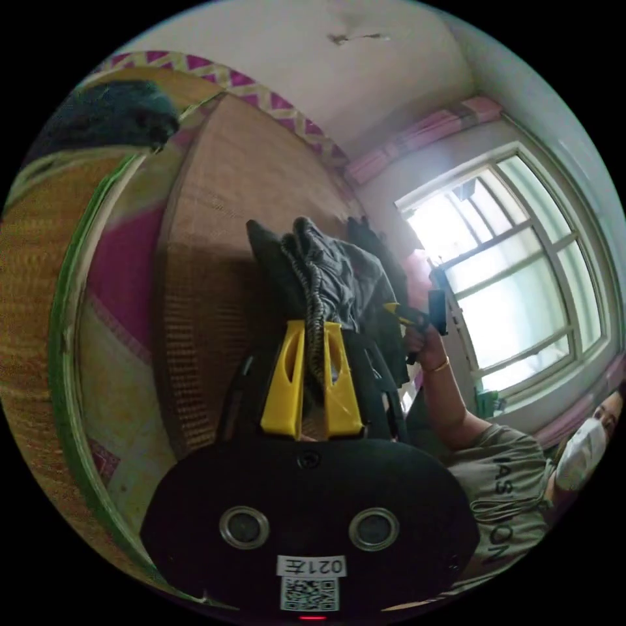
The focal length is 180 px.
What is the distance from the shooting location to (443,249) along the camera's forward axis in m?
1.244

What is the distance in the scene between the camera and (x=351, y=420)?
6.3 cm

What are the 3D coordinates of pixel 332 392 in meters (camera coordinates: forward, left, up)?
(0.074, -0.007, -0.031)

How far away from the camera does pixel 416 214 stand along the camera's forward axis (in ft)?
4.329

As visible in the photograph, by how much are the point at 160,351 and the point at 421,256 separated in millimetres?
1204

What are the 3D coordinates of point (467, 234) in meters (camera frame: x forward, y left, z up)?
(1.098, -1.238, 0.686)

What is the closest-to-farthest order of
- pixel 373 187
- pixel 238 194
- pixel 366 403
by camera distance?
1. pixel 366 403
2. pixel 238 194
3. pixel 373 187

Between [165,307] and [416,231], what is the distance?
5.719ft

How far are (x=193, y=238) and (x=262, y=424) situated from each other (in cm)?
24.5

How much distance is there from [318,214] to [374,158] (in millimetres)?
1353

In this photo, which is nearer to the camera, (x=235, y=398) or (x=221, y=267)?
(x=235, y=398)

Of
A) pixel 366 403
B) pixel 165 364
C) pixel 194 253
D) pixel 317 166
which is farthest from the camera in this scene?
pixel 317 166

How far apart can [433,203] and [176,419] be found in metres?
1.929

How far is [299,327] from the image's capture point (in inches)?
4.48

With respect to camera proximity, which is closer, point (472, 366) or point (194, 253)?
point (194, 253)

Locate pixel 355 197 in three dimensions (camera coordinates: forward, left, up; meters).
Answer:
(1.375, -0.338, 1.046)

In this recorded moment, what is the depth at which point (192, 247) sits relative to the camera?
194 mm

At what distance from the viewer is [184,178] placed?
19.8 cm

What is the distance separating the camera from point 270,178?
1.369ft

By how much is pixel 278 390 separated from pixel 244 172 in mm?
480

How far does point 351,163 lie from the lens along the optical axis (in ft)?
4.715

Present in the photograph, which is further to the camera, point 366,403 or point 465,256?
point 465,256

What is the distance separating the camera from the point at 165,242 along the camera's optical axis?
0.167 meters
